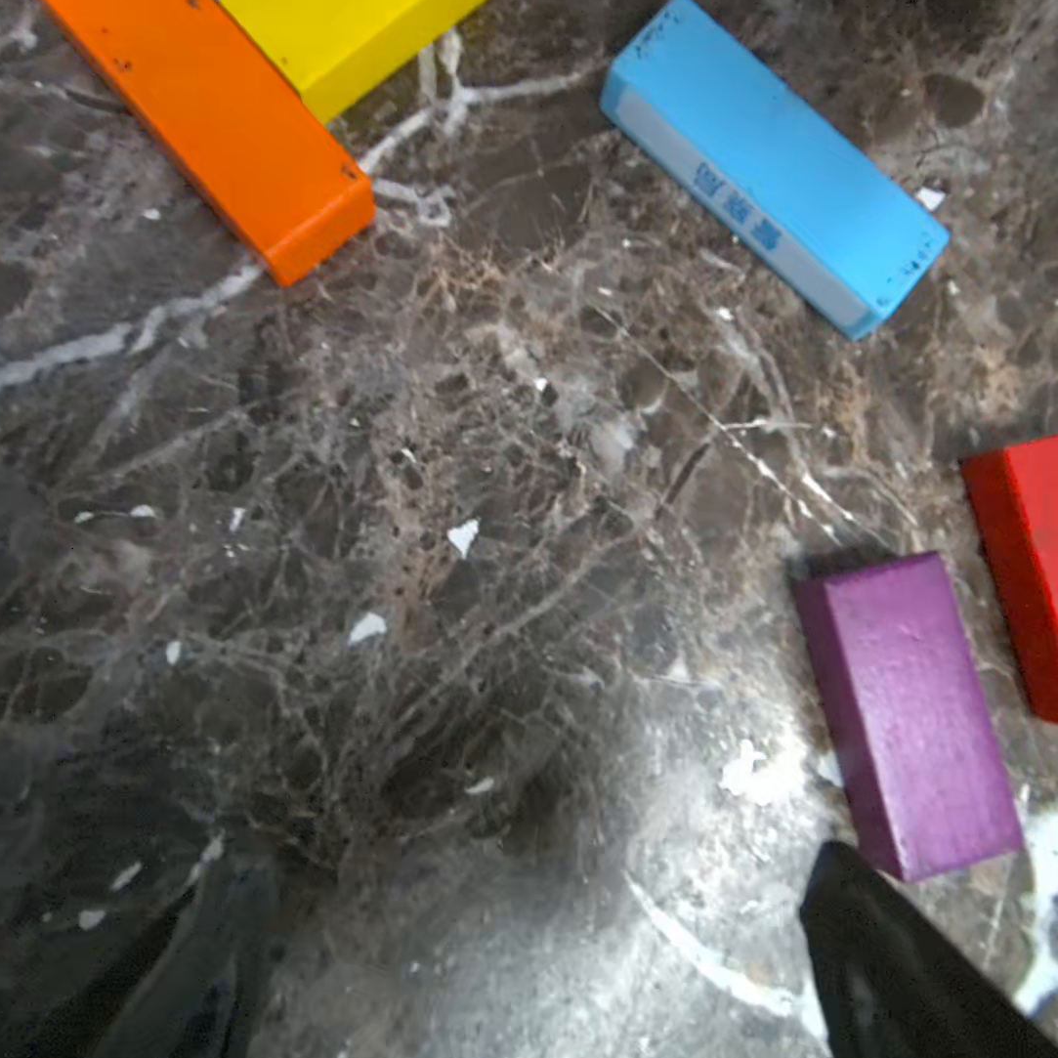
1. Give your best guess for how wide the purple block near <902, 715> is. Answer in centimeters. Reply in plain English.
In reality, the purple block near <902, 715> is 3.3 centimeters wide.
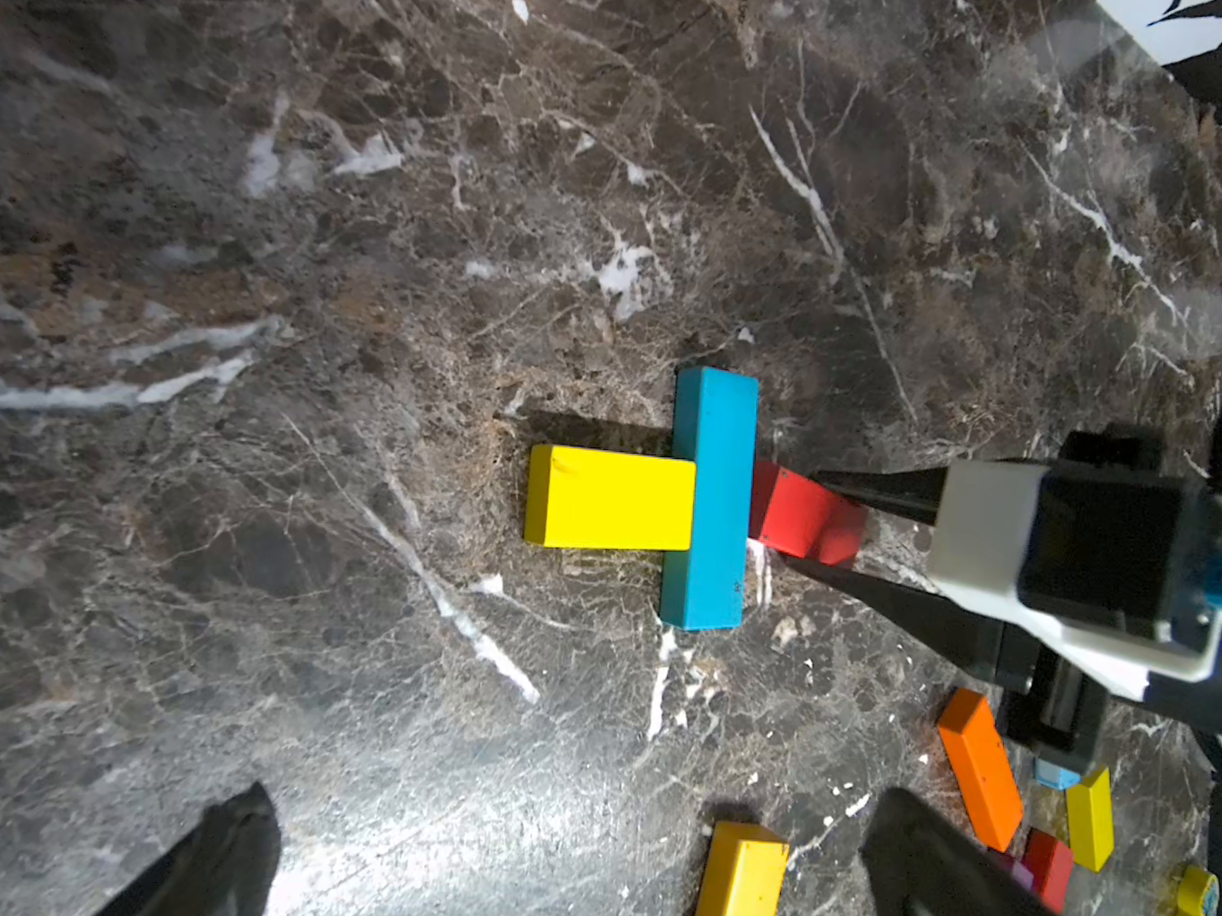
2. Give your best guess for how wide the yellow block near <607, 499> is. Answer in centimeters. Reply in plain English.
In reality, the yellow block near <607, 499> is 3.0 centimeters wide.
